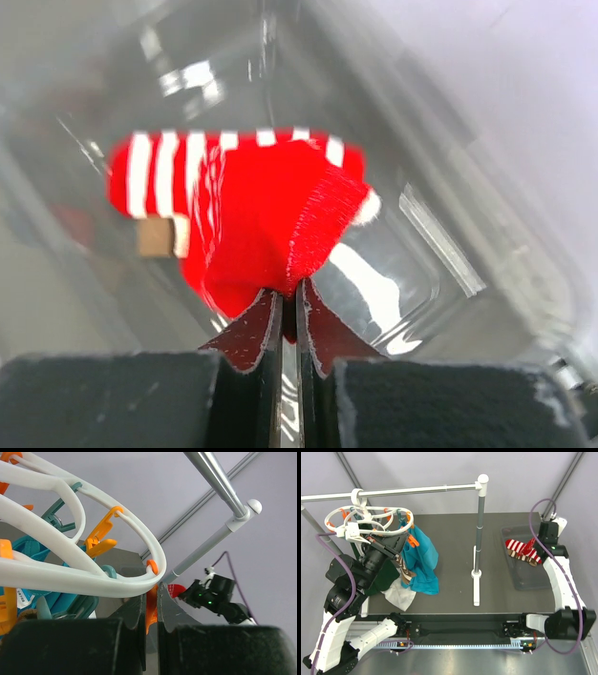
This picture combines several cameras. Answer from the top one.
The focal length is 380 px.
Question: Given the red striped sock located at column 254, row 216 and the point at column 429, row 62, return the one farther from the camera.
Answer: The point at column 429, row 62 is farther.

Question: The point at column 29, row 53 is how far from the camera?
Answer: Around 38.3 cm.

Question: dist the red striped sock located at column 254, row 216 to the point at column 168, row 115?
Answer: Roughly 29.0 cm in a straight line.

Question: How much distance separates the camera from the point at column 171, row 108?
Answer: 38.1 cm or so.

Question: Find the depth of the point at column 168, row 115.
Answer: Its depth is about 38.0 cm.

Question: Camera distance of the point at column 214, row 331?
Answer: Its depth is about 35.4 cm.

